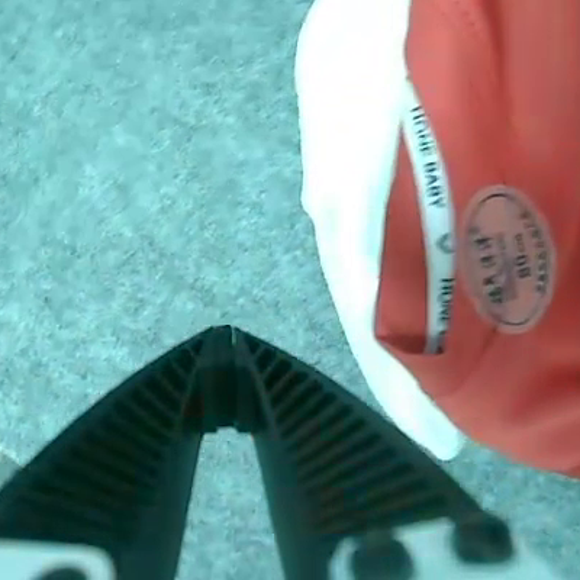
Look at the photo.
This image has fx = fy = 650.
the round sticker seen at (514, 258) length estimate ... 3.6 cm.
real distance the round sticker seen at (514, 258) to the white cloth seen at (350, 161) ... 5.6 cm.
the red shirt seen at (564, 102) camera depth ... 16.4 cm.
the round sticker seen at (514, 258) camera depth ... 16.2 cm.
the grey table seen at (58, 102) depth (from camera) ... 23.1 cm.
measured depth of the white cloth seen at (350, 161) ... 19.5 cm.
